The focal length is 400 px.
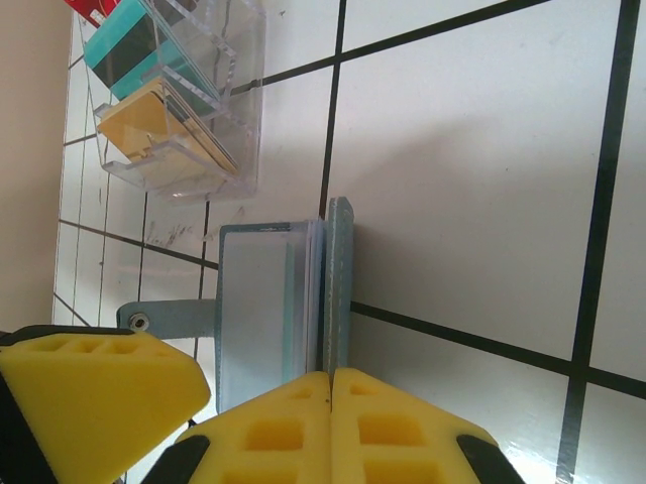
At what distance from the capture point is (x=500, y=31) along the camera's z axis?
0.12 meters

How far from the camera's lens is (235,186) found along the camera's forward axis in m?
0.21

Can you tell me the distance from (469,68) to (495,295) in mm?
71

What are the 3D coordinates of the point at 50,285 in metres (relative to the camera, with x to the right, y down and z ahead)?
(-0.405, 0.059, 0.589)

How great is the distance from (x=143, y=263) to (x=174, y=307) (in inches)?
5.82

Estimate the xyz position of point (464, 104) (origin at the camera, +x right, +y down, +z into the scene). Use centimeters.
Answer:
(4.5, -4.5, 12.5)

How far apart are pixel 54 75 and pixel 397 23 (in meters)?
0.59

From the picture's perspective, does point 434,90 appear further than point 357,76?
No

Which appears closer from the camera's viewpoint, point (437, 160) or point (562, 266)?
point (562, 266)

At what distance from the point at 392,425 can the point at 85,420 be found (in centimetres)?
9.8

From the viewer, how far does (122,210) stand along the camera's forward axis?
0.35 meters

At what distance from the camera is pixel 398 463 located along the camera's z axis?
0.06 m

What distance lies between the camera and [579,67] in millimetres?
102

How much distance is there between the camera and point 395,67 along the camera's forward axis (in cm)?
14.4

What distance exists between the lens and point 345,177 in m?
0.16

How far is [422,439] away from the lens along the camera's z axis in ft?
0.21

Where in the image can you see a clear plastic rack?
(241, 111)

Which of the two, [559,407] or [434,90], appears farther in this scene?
[434,90]
